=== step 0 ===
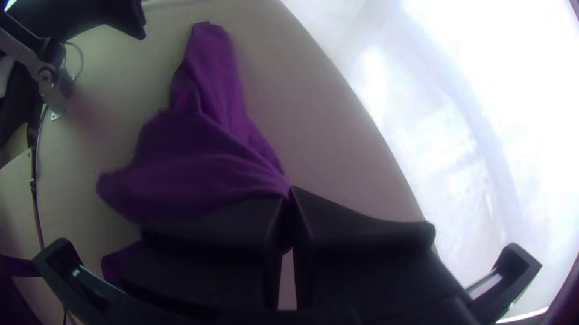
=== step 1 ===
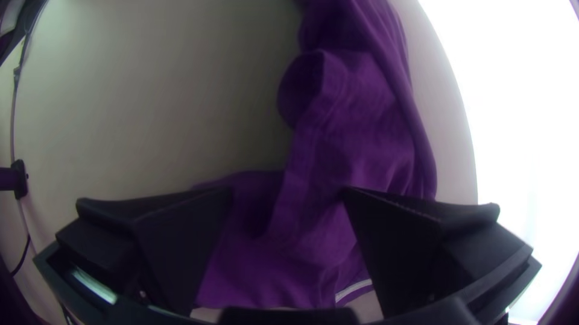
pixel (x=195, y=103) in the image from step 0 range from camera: 276 mm
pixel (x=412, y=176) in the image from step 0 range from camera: 592 mm
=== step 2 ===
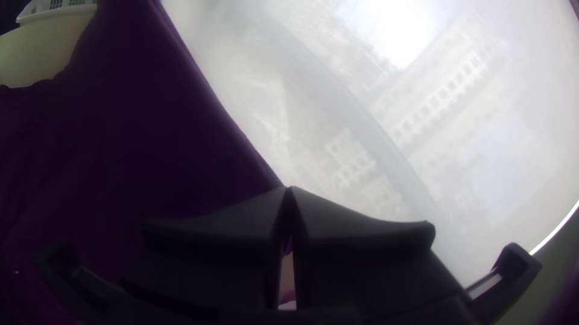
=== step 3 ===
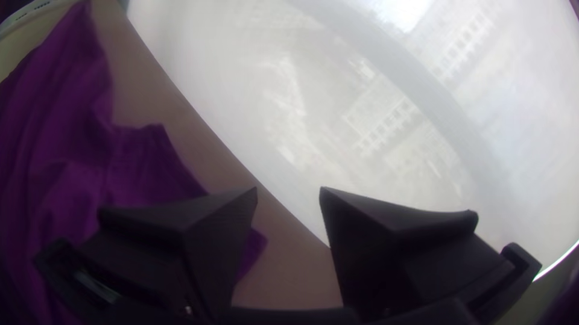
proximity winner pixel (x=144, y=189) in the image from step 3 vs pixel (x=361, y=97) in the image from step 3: pixel (x=144, y=189) in the image from step 3
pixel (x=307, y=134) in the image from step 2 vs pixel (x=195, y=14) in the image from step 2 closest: pixel (x=307, y=134) in the image from step 2
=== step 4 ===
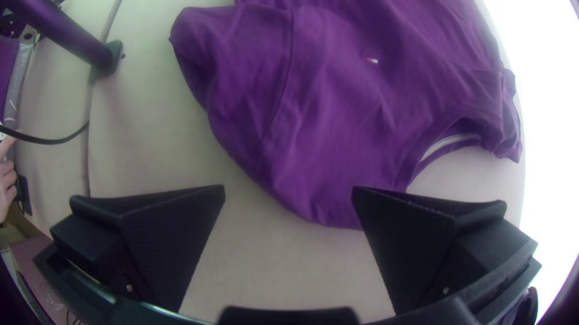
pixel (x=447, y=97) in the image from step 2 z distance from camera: 365 mm
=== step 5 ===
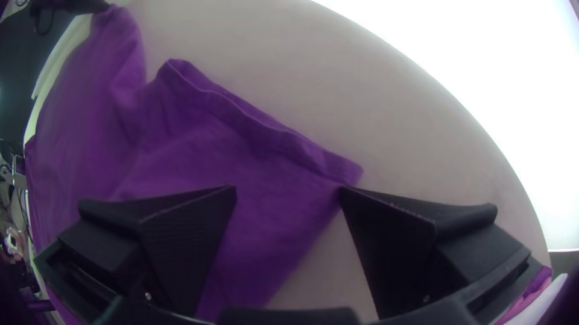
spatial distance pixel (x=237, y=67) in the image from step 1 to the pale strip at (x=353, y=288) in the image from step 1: 246 mm
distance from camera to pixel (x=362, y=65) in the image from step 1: 133 mm
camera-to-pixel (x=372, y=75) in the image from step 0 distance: 644 mm
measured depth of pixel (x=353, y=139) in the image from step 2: 513 mm
